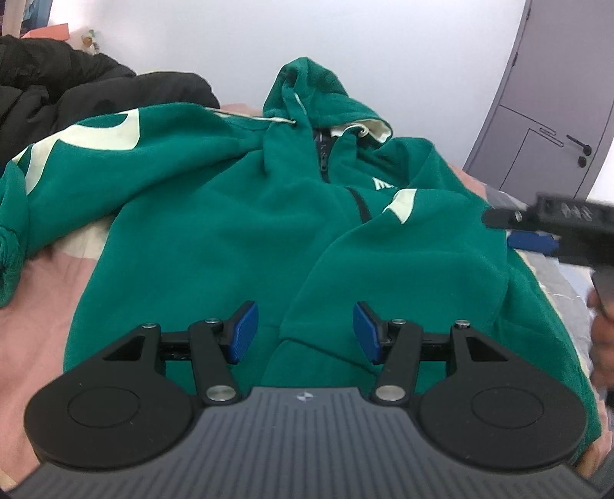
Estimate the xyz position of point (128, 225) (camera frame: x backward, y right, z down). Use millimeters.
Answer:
(-199, -147, -17)

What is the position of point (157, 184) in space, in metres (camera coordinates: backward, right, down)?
(-0.242, -0.146, -0.060)

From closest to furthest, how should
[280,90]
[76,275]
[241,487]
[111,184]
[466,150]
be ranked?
1. [241,487]
2. [76,275]
3. [111,184]
4. [280,90]
5. [466,150]

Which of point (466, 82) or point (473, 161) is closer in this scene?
point (466, 82)

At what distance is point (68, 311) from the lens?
0.494 feet

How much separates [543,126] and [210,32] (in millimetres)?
1896

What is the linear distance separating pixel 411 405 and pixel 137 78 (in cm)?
59.0

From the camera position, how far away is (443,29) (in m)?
1.210

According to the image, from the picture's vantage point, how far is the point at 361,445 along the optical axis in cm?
4.6

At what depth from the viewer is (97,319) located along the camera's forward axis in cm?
13.9

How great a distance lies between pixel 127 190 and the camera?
0.703ft

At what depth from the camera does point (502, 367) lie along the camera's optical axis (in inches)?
2.45

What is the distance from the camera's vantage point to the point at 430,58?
1.337 meters

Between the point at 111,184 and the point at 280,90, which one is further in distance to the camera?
the point at 280,90

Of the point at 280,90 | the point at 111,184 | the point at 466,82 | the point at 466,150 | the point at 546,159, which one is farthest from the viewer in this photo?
the point at 466,150

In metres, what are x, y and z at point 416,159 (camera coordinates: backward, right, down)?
(-0.393, 0.157, -0.130)

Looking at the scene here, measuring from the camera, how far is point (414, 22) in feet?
3.895

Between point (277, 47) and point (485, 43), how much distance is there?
1338mm

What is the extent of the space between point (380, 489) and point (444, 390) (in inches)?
1.26

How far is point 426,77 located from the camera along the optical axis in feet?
4.641

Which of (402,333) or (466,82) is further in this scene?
(466,82)

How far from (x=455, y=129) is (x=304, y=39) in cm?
113.1

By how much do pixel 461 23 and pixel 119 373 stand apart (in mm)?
2048
